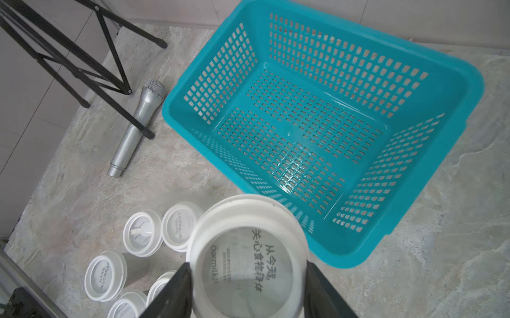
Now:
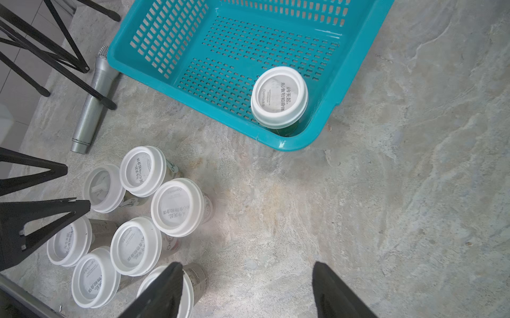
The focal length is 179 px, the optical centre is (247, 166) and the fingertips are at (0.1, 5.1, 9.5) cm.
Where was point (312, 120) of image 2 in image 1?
[362, 243]
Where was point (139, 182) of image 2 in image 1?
[178, 238]
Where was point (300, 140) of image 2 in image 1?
[347, 261]
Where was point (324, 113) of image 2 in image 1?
[377, 236]
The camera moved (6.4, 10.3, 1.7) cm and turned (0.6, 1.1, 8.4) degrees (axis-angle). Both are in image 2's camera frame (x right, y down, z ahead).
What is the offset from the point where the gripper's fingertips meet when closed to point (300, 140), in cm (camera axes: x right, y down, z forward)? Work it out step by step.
In image 1: (347, 261)
Lens distortion: small, but non-square pixels can throw off triangulation
Depth ~ 17.5 cm
Right of the camera ~ 5.1 cm
Down from the camera ~ -2.4 cm
Offset = (right, down, depth) - fingertips = (5.1, -2.4, 17.5) - (0.1, 5.1, 9.5) = (5.0, -7.5, 8.0) cm
Is that point where the fingertips would close? no
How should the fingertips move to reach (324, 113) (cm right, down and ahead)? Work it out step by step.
In image 1: (377, 236)
Lens distortion: small
Corrected for the turn = (377, 236) rotated by (-0.6, -1.1, -8.4) degrees = (381, 218)
Disparity in y = 218 - 113 = 105 px
Pixels from centre = 218 - 166 = 52 px
Depth = (focal length * move down - pixels from centre * move ahead) / disparity = (179 * 10.3 - 52 * 1.7) / 105 = (1843.7 - 88.4) / 105 = 1755.3 / 105 = 16.7 cm
Right of the camera ~ 7.2 cm
Down from the camera ~ -4.7 cm
Offset = (right, down, depth) - fingertips = (7.2, -4.7, 16.7) - (0.1, 5.1, 9.5) = (7.1, -9.8, 7.2) cm
Is that point where the fingertips would close? no
